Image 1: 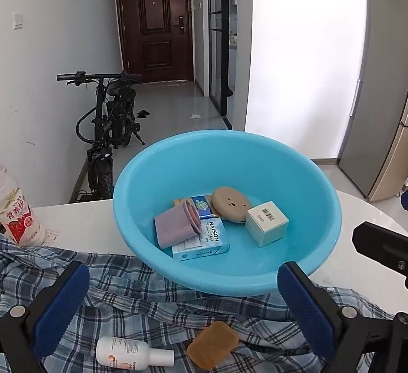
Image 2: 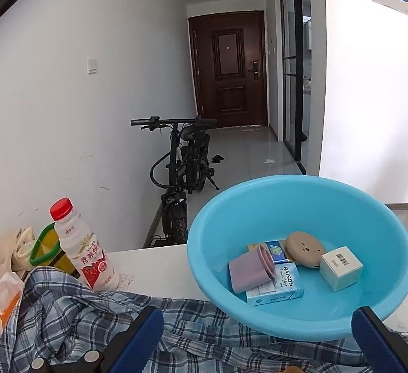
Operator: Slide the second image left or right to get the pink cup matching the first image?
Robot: left
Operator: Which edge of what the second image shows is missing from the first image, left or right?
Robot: left
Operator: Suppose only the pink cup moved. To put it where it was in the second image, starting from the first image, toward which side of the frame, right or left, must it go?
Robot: right
